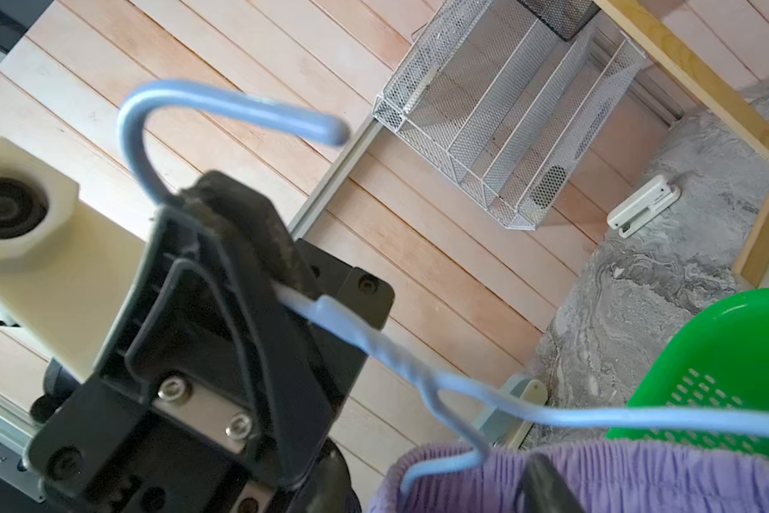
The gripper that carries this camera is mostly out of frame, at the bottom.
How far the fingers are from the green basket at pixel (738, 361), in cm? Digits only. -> 32.3
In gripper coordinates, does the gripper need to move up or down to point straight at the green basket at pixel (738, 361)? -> down
